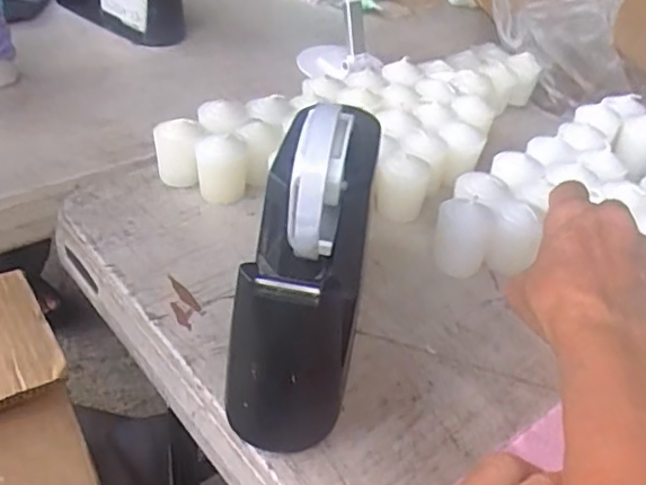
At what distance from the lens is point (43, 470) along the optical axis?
376 mm

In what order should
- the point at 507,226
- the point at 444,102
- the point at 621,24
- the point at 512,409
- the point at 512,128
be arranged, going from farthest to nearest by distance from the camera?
the point at 621,24, the point at 512,128, the point at 444,102, the point at 507,226, the point at 512,409

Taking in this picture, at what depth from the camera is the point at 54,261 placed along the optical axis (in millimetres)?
1296

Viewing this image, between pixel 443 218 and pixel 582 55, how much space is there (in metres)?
0.293

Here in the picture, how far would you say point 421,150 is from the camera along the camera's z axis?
509mm

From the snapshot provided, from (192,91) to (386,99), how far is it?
252 millimetres

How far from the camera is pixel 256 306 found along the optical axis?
28.5 cm

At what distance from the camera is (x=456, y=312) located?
0.430 metres

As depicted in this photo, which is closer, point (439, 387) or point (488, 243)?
point (439, 387)

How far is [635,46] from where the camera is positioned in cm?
76.1

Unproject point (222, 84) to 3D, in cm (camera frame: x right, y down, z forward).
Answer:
(-10.7, -16.9, 71.2)

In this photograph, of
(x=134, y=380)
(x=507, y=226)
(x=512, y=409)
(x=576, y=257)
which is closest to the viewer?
(x=576, y=257)

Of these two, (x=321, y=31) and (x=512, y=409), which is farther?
(x=321, y=31)

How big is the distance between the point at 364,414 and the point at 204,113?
29.7 centimetres

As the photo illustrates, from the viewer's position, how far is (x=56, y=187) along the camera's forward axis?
1.736 feet

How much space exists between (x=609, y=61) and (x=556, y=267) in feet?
1.339

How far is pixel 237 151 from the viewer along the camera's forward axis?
0.503 meters

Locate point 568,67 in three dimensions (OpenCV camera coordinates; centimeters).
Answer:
(24.1, -17.2, 65.4)

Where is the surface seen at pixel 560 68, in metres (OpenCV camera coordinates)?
(0.238, -0.174, 0.667)

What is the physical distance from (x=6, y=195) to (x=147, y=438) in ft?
0.956

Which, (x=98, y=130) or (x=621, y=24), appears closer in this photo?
(x=98, y=130)

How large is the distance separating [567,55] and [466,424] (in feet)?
1.396

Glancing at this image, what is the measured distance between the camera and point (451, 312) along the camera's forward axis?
0.429 meters
